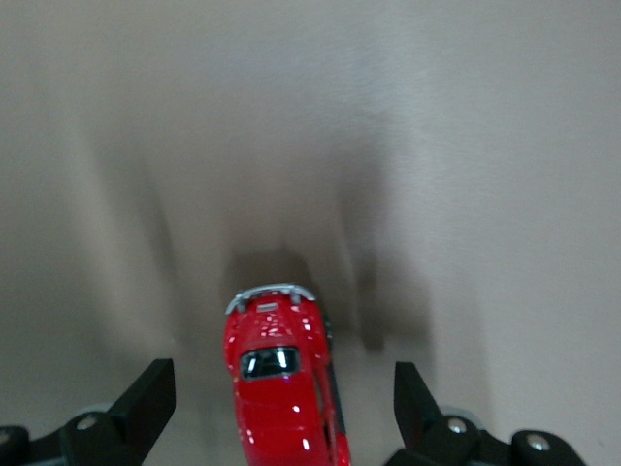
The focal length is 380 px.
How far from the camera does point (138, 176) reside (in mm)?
168

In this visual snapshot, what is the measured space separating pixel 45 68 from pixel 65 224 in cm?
6.8

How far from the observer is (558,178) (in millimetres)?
162

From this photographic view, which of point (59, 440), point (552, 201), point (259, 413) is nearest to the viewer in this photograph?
point (59, 440)

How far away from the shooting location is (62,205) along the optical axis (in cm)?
17.1

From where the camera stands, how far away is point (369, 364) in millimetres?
183

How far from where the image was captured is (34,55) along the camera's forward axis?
159mm

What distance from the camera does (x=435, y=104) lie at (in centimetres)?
15.8

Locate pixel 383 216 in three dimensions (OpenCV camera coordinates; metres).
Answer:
(0.032, -0.008, 0.168)

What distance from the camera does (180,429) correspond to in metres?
0.193

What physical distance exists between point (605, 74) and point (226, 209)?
0.170 metres

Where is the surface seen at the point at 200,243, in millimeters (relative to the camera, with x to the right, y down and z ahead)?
(-52, 4, 173)

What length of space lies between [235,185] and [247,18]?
0.226ft

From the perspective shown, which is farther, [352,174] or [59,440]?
[352,174]

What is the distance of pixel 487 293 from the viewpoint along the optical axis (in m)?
0.174
